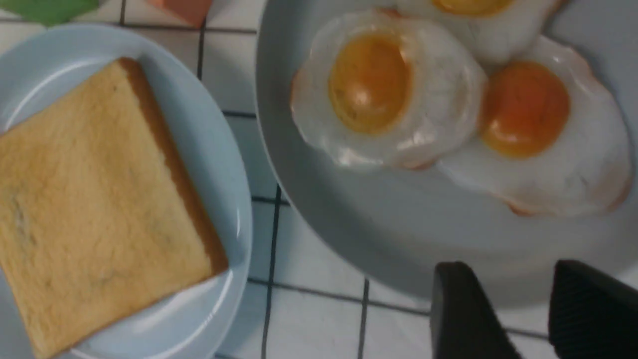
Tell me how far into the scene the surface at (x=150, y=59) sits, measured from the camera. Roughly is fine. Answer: 23 centimeters
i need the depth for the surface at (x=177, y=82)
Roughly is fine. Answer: 23 centimeters
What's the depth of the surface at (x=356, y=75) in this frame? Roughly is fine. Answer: 21 centimeters
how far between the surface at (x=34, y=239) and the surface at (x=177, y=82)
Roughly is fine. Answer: 11 centimeters
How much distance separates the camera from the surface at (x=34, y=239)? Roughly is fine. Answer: 24 centimeters
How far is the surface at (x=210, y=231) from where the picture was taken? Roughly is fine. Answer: 22 centimeters
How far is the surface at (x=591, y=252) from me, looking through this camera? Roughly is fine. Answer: 20 centimeters
